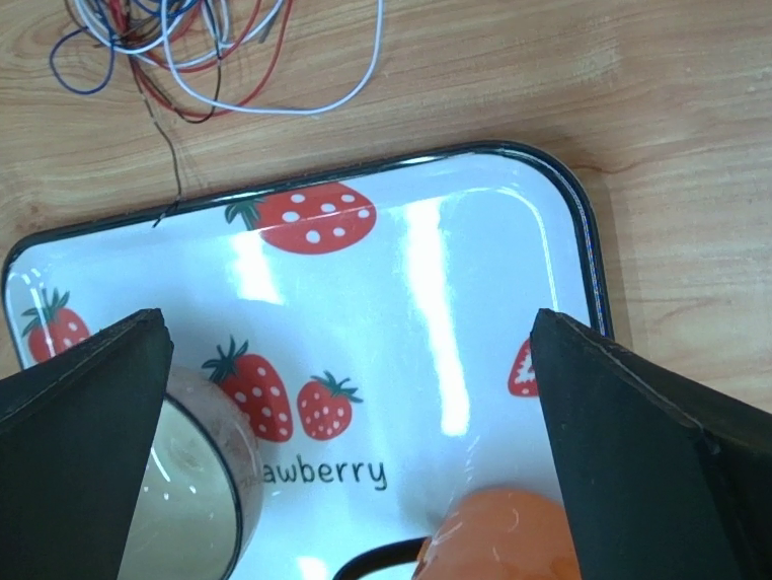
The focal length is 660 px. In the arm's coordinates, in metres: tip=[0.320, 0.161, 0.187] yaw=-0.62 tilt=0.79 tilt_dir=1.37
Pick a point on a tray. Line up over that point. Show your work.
Tray: pixel (383, 293)
Going straight down, the gripper lands at: (487, 227)
Gap right in the image: about -0.051 m
Gap up in the image: about -0.035 m
Image right, in the arm's axes = (cos(yaw), sin(yaw)) = (cos(-0.62), sin(-0.62)) = (0.814, -0.581)
Image up, in the arm's axes = (-sin(yaw), cos(yaw)) = (0.581, 0.814)
Move = gap right * image right + gap up * image up = -0.051 * (0.814, -0.581) + (-0.035) * (0.581, 0.814) = (-0.062, 0.001) m
Goal = tip + move = (0.320, 0.161) + (-0.062, 0.001) = (0.258, 0.162) m
Distance to move = sqrt((-0.062)^2 + 0.001^2) = 0.062 m
Already lined up (within 0.02 m)? 0.062 >= 0.02, so no
